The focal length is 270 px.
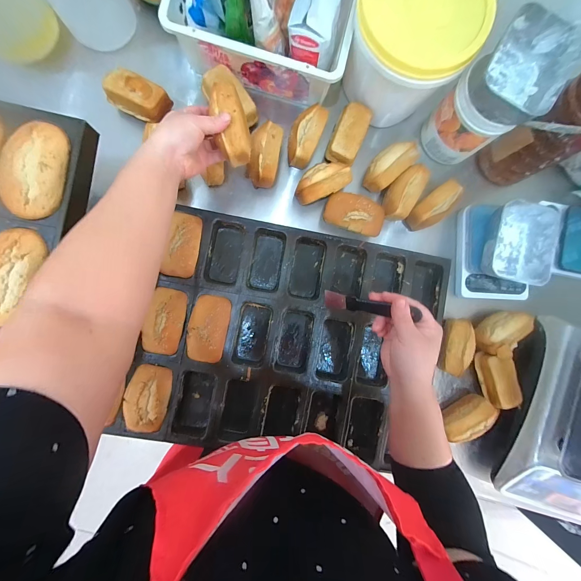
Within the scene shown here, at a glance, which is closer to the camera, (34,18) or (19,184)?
(19,184)

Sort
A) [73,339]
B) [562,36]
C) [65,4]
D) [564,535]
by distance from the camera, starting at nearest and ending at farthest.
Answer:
[73,339] → [562,36] → [65,4] → [564,535]

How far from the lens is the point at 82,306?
0.755 ft

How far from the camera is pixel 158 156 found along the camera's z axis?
31.3 centimetres

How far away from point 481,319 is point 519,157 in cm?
30.8

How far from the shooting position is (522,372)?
0.511 meters

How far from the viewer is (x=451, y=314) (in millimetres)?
543

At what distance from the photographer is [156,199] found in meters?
0.302

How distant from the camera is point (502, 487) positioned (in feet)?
1.583

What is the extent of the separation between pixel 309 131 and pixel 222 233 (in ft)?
0.767

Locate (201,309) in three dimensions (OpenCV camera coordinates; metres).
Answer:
(-0.149, 0.032, 0.444)

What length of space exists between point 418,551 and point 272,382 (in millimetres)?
306

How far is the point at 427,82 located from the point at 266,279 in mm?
395

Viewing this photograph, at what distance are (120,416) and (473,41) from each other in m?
0.783

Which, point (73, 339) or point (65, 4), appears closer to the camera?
point (73, 339)

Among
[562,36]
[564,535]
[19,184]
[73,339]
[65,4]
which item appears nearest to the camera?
[73,339]

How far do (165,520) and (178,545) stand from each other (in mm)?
20

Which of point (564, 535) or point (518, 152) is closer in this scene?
point (518, 152)

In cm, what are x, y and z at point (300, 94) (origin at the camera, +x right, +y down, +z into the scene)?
(1.9, -36.5, 49.9)

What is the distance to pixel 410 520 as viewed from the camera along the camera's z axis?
0.738 feet

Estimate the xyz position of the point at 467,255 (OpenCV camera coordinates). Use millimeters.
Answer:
(338, -66, 511)

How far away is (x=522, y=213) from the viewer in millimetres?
495

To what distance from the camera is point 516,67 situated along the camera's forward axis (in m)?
0.415
